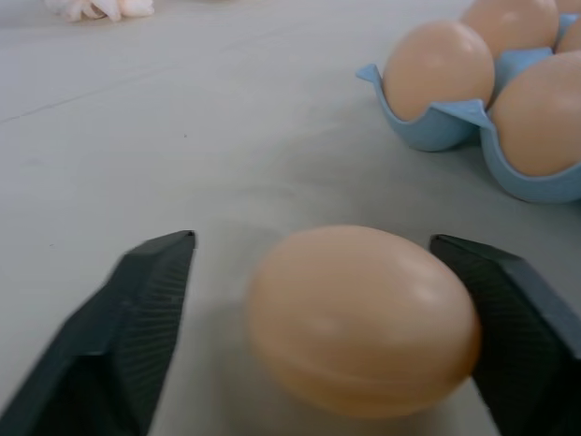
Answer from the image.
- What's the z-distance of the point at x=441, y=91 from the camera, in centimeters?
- 12.9cm
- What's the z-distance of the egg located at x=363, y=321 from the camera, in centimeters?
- 6.5cm
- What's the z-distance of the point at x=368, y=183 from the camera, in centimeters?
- 14.9cm
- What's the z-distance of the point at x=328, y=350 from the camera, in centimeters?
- 6.6cm
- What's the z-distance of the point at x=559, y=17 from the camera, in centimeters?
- 14.5cm
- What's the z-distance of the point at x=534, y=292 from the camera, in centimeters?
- 6.5cm
